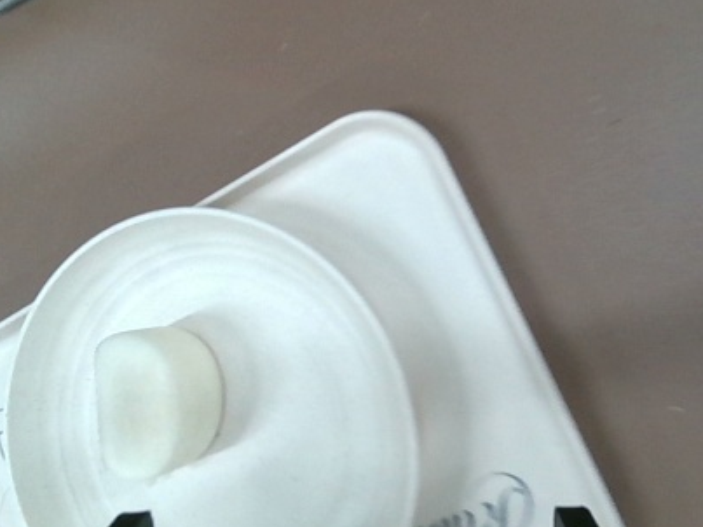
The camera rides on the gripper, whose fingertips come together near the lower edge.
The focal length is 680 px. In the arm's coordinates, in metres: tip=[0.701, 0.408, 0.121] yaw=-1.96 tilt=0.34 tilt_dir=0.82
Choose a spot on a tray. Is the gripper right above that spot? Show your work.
Tray: at (492, 362)
Where the gripper would land: (459, 424)
Gap right in the image ≈ 0.014 m
Gap up in the image ≈ 0.025 m
Image right, in the arm's axes = (cos(yaw), sin(yaw)) = (cos(-1.96), sin(-1.96)) = (-0.379, -0.925)
Image up, in the arm's axes = (-sin(yaw), cos(yaw)) = (0.925, -0.379)
Move = gap right · image right + gap up · image up = 0.014 · (-0.379, -0.925) + 0.025 · (0.925, -0.379) = (0.018, -0.022) m
Goal = tip + move = (0.701, 0.408) + (0.018, -0.022) = (0.719, 0.386) m
Distance to move = √(0.018² + (-0.022)²) = 0.028 m
Lined up (within 0.02 m)? 0.028 ≥ 0.02, so no
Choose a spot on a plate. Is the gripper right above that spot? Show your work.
Plate: at (292, 379)
Where the gripper would land: (459, 424)
Gap right in the image ≈ -0.072 m
Gap up in the image ≈ 0.016 m
Image right, in the arm's axes = (cos(yaw), sin(yaw)) = (cos(-1.96), sin(-1.96)) = (-0.379, -0.925)
Image up, in the arm's axes = (-sin(yaw), cos(yaw)) = (0.925, -0.379)
Move = gap right · image right + gap up · image up = -0.072 · (-0.379, -0.925) + 0.016 · (0.925, -0.379) = (0.042, 0.061) m
Goal = tip + move = (0.701, 0.408) + (0.042, 0.061) = (0.743, 0.469) m
Distance to move = √(0.042² + 0.061²) = 0.074 m
Lined up (within 0.02 m)? 0.074 ≥ 0.02, so no
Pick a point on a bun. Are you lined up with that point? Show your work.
Bun: at (157, 396)
Where the gripper would land: (459, 424)
Gap right in the image ≈ -0.108 m
Gap up in the image ≈ 0.014 m
Image right, in the arm's axes = (cos(yaw), sin(yaw)) = (cos(-1.96), sin(-1.96)) = (-0.379, -0.925)
Image up, in the arm's axes = (-sin(yaw), cos(yaw)) = (0.925, -0.379)
Move = gap right · image right + gap up · image up = -0.108 · (-0.379, -0.925) + 0.014 · (0.925, -0.379) = (0.054, 0.095) m
Goal = tip + move = (0.701, 0.408) + (0.054, 0.095) = (0.755, 0.503) m
Distance to move = √(0.054² + 0.095²) = 0.109 m
Lined up (within 0.02 m)? 0.109 ≥ 0.02, so no
